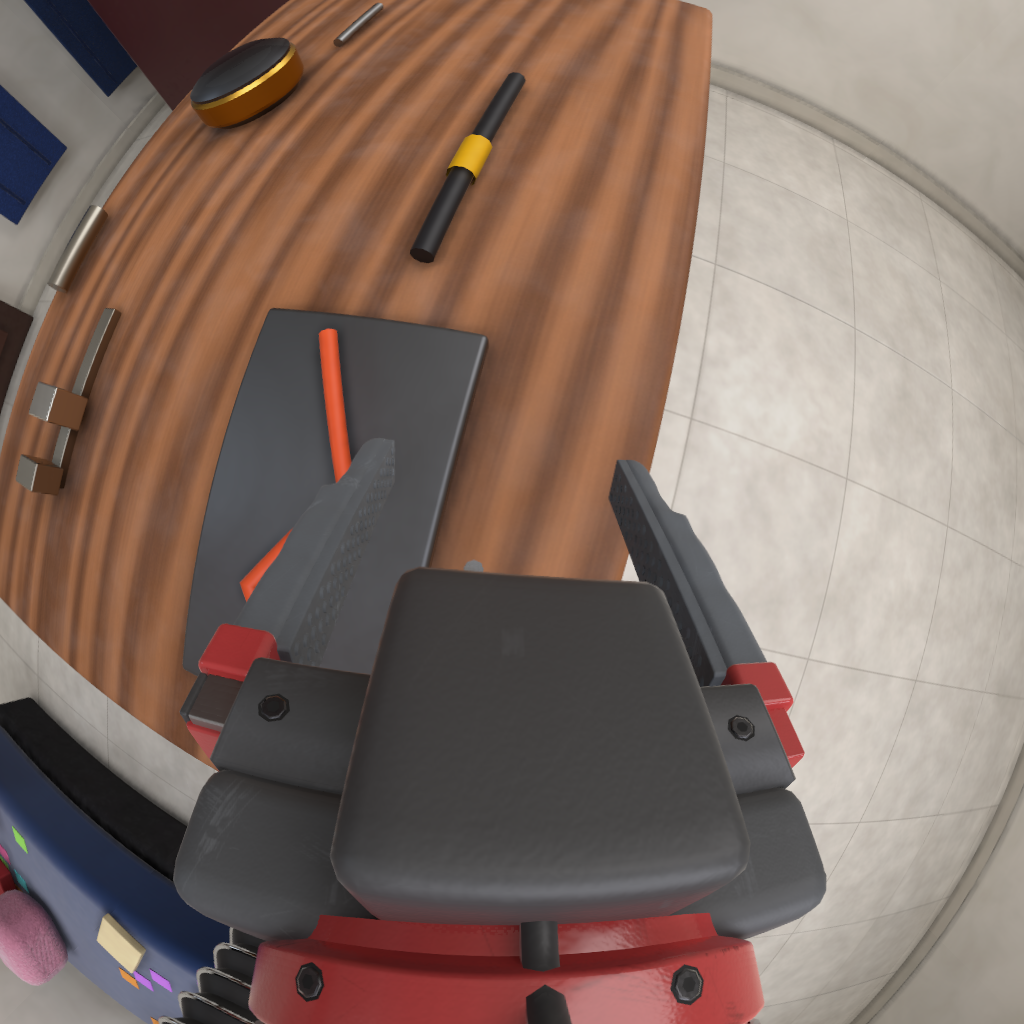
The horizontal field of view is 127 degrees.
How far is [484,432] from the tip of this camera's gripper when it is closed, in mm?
107

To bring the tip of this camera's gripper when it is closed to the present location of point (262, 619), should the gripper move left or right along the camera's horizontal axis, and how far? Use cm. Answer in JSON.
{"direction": "left", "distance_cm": 4.6}

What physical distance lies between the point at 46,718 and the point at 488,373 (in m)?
2.131

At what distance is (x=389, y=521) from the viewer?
253 millimetres

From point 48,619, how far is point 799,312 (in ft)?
5.458

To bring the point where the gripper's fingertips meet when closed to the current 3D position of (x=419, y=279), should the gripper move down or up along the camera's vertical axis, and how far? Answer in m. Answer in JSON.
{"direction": "up", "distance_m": 0.141}

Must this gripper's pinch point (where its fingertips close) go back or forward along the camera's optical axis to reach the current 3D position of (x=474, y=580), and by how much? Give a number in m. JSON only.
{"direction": "back", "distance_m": 0.119}

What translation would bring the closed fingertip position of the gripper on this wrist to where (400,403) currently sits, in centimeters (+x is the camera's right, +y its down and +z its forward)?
(-6.2, -4.7, 9.0)

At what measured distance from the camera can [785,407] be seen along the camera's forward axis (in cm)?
106.1

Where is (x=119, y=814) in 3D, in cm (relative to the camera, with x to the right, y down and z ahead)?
(-124.2, 95.7, 85.2)

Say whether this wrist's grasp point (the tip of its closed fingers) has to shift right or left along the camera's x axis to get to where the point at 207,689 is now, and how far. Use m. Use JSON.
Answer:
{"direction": "left", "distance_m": 0.048}

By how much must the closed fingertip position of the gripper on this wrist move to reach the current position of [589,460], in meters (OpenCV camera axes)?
(0.048, -0.014, 0.099)

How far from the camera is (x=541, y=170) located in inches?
11.25

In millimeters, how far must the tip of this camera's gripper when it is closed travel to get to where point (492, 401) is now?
115

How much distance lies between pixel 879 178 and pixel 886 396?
112.6 centimetres

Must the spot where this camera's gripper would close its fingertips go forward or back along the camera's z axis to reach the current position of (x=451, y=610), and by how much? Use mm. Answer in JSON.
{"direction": "back", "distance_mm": 123}

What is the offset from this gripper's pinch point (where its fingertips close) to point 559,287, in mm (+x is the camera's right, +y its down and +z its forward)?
(34, -131, 108)

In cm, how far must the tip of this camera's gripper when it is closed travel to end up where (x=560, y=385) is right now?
12.4

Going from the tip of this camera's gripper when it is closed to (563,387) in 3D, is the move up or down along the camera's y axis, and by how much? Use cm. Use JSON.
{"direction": "up", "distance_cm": 5.9}

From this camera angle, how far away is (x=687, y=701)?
37mm
